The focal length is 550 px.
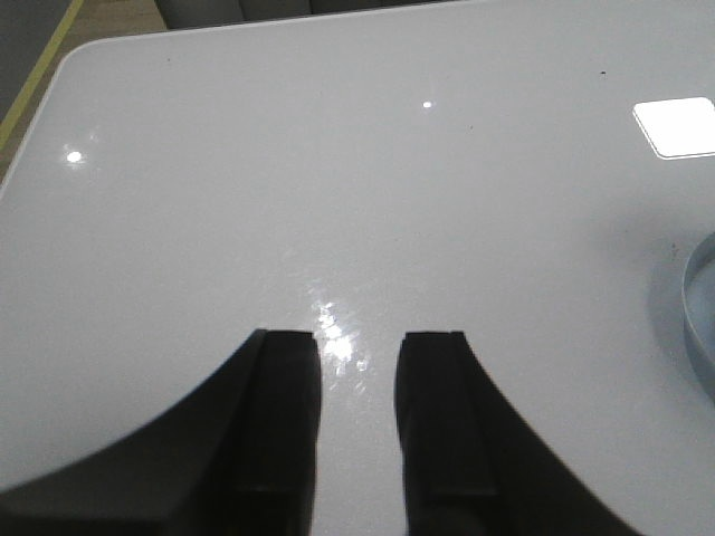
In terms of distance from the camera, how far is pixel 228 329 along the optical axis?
1.394 ft

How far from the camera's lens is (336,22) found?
27.64 inches

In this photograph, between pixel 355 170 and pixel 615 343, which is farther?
pixel 355 170

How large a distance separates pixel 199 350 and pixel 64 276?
153 millimetres

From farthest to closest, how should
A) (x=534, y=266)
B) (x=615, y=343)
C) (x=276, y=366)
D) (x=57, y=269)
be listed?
(x=57, y=269)
(x=534, y=266)
(x=615, y=343)
(x=276, y=366)

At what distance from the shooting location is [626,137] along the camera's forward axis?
1.725 feet

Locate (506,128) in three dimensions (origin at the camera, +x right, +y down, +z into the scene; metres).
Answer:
(0.148, -0.114, 0.547)

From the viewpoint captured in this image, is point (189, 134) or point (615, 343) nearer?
point (615, 343)

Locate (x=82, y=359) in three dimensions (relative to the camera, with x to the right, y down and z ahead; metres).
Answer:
(-0.210, 0.088, 0.420)

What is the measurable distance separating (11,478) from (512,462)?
15.93 inches

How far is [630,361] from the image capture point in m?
0.38

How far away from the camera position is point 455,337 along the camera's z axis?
0.11m

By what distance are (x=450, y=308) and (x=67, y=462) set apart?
0.29 meters

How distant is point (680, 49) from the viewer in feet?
2.00

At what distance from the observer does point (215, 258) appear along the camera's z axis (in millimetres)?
471

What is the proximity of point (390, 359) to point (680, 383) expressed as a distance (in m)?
0.20

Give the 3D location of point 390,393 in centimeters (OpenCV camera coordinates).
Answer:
(2.2, 10.5, 38.2)

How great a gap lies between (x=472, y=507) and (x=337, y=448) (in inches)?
12.19

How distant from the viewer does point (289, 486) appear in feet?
0.25

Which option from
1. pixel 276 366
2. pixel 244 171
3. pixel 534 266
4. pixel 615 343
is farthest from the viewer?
pixel 244 171

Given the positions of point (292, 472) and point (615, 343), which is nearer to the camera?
point (292, 472)

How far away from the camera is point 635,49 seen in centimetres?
61.5

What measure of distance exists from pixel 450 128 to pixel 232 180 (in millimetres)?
223
